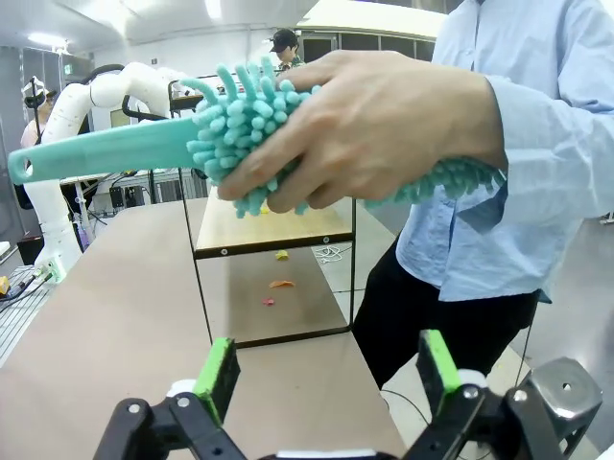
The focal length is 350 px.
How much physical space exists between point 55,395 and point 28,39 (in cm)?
433.8

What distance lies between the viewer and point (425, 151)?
0.176 metres

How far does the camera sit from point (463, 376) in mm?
102

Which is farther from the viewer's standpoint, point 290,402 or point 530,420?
point 290,402

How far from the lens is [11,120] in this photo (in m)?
2.589

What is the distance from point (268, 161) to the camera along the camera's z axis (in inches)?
6.87

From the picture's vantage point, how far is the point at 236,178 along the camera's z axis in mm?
184

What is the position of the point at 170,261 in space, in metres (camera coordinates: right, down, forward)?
(-0.302, 0.049, 0.781)

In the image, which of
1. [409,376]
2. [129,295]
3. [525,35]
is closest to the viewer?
[525,35]

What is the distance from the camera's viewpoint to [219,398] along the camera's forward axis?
115 millimetres

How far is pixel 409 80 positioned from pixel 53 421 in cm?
54.8

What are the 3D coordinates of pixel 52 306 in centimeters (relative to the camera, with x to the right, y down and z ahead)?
(-54.6, 14.6, 63.1)

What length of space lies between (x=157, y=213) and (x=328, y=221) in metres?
0.884

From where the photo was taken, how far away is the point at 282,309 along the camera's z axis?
0.565 meters

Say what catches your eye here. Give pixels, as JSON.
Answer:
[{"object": "duster", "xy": [106, 148]}]

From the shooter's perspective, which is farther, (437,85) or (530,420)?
(437,85)

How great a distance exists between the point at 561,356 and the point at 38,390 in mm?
1842

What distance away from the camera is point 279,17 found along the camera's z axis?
396.4 cm
